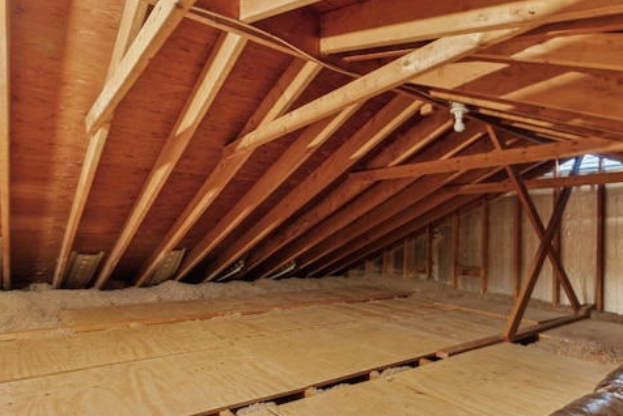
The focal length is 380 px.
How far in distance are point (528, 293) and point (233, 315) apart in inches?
114

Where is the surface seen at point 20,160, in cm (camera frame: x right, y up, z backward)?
(-199, 32, -281)

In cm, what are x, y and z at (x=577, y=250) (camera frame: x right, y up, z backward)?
(362, -58, -489)

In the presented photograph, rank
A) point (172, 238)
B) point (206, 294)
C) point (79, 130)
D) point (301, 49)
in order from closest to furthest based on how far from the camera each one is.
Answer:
point (301, 49) → point (79, 130) → point (172, 238) → point (206, 294)

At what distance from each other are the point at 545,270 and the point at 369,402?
4352mm

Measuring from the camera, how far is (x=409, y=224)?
239 inches

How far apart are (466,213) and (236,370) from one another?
4862 mm

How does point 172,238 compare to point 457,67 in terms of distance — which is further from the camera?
point 172,238

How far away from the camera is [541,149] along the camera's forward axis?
276cm

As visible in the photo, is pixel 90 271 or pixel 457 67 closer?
pixel 457 67

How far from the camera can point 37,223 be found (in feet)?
11.6

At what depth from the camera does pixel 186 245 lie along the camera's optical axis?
15.1ft

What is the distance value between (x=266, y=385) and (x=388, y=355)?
104 cm

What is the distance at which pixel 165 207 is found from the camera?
3759mm

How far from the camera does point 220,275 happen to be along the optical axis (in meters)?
5.49

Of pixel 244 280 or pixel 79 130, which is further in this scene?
pixel 244 280

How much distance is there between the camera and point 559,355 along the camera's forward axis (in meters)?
2.95

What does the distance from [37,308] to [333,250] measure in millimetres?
3518

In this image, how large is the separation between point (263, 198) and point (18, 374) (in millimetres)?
2084

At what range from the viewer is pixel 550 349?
3.11 meters

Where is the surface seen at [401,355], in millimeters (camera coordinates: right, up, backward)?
(692, -1130, -2837)

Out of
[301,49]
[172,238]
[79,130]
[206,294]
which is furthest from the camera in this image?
[206,294]

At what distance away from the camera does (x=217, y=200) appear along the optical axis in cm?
389
